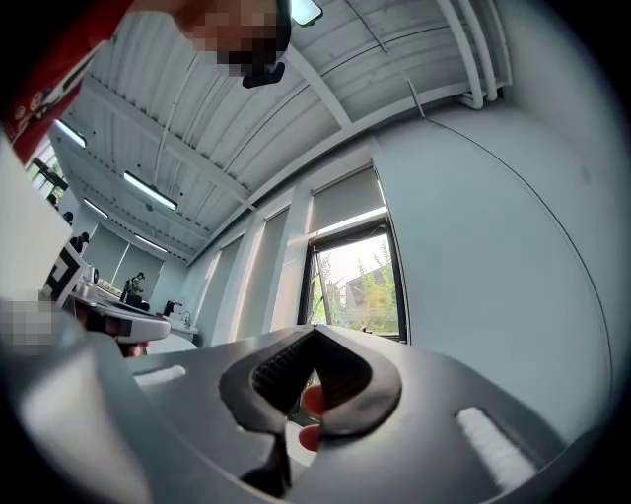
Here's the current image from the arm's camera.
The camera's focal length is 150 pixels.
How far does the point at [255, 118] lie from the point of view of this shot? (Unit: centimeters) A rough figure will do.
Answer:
Estimated at 120 centimeters.
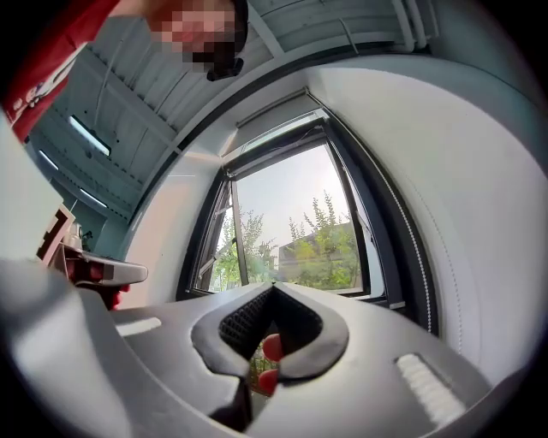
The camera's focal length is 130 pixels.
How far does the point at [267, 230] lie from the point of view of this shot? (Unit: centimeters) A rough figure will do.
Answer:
Estimated at 73 centimeters.
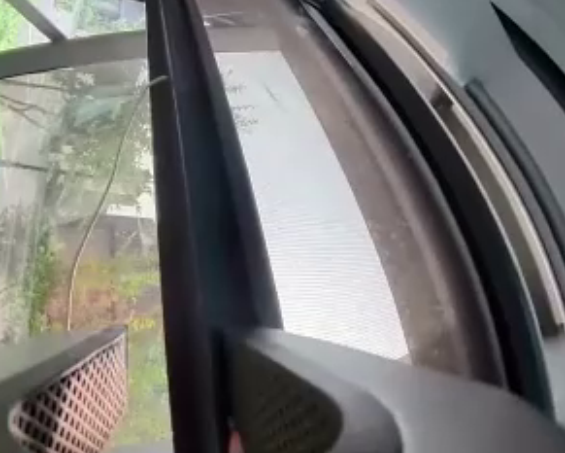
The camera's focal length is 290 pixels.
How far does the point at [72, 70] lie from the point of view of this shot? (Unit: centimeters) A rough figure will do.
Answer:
Estimated at 37 centimeters.
